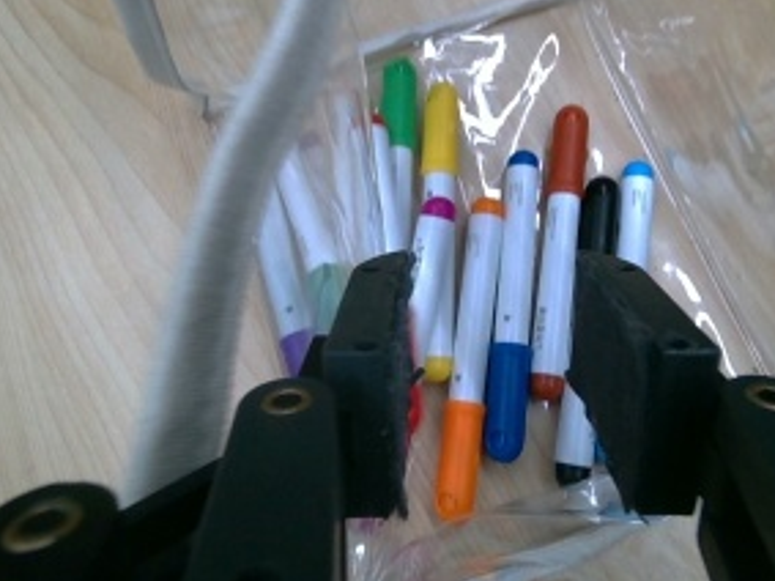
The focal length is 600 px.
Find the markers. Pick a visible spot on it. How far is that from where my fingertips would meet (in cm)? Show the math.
Where the fingertips would meet: pixel (489, 292), depth ≈ 11.2 cm
Markers: pixel (507, 300), depth ≈ 25.0 cm
Forward = object depth - fingertip depth = 25.0 - 11.2 = 13.8 cm
Right of the fingertips ≈ 1.9 cm
Down from the fingertips ≈ 1.1 cm
Distance = √(forward² + right² + down²) = √(13.8² + 1.9² + 1.1²) = 14.0 cm
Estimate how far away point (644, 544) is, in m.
0.242
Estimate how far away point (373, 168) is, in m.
0.263
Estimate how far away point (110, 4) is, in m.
0.291
